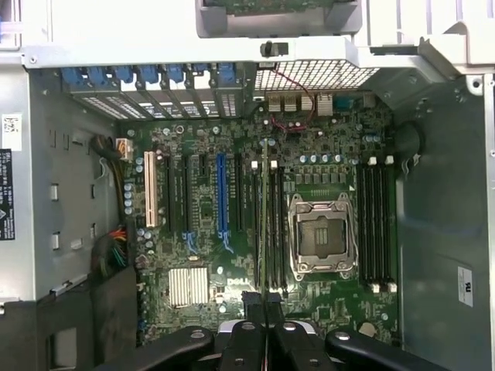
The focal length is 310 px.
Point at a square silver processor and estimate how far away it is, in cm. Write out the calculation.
Position in the image: (322, 239)
Opposite edges: (320, 202), (324, 272)
Span in pixels = √((324 − 320)² + (272 − 202)²) = 70 px
Actual span ≈ 8.3 cm
Depth = focal length × actual span / span in pixels = 310 × 8.3 / 70 = 36.8 cm
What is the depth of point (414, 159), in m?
0.324
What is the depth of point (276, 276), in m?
0.360
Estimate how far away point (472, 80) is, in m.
0.217
